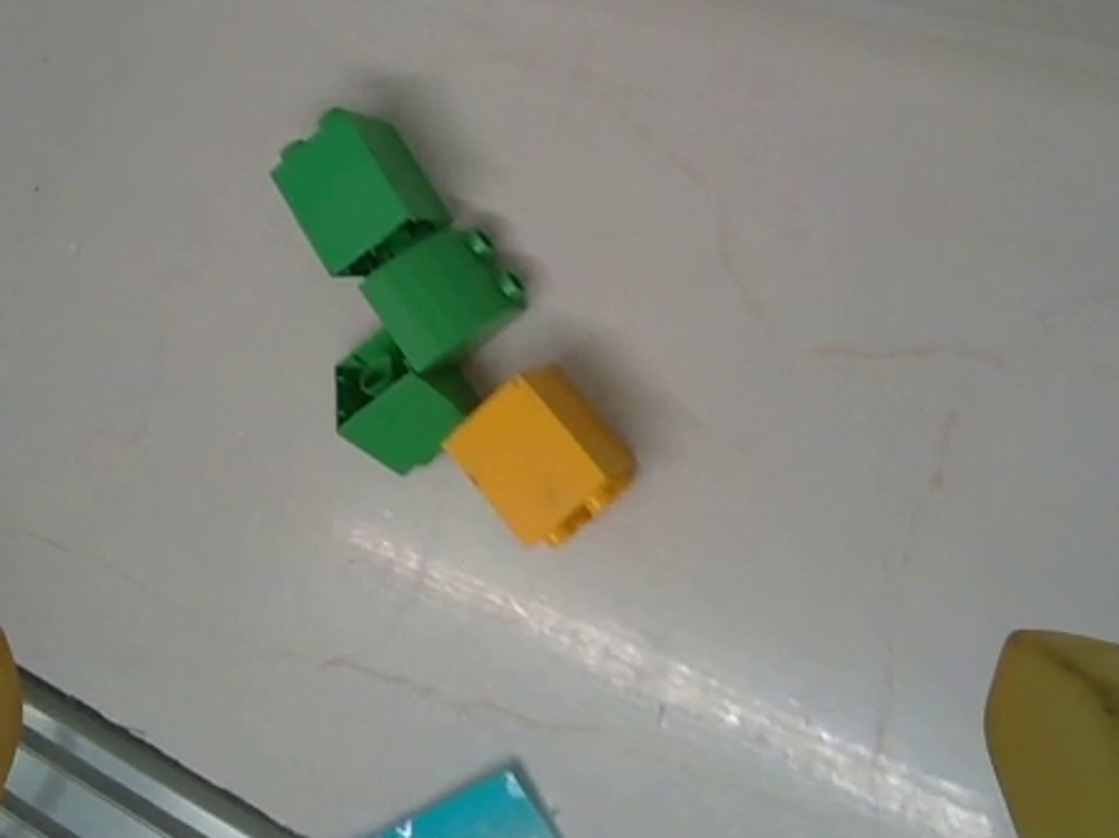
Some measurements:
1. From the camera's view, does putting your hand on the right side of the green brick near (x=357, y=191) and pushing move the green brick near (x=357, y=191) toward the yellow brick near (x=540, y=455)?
no
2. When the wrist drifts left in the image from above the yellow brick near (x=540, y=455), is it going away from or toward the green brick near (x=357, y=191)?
toward
